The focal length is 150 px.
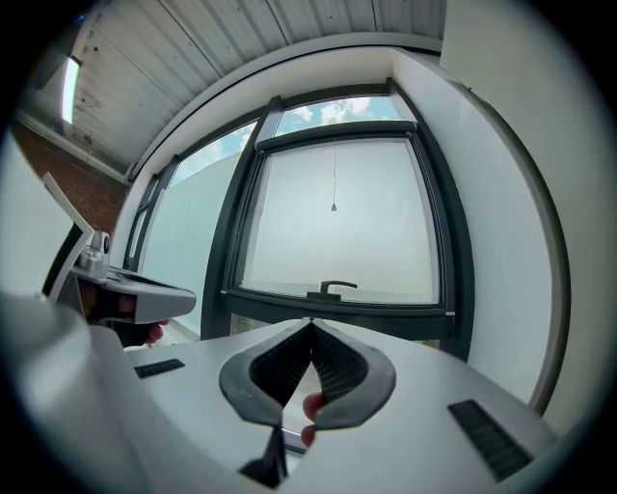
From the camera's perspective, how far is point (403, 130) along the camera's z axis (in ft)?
1.625

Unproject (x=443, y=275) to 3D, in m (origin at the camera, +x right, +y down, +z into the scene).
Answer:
(0.403, 0.085, 0.348)

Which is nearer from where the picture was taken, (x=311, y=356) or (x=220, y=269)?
(x=311, y=356)

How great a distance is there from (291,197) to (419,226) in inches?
21.88

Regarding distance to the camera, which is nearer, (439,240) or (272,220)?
(439,240)

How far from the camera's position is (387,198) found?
0.533 meters

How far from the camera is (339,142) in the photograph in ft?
2.095

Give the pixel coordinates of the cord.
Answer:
(335, 175)

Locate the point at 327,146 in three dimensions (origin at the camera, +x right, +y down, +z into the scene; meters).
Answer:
(0.082, -0.532, 0.669)

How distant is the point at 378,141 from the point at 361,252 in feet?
1.898

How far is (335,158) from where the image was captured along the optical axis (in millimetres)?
650

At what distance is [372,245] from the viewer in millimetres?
505

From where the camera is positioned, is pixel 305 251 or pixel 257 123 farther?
pixel 257 123

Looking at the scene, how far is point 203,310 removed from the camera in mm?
500

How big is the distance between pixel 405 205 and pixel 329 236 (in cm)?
33.1

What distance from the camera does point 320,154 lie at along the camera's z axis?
0.680 metres

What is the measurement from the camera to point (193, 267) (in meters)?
0.715

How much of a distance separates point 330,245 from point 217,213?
2.205ft
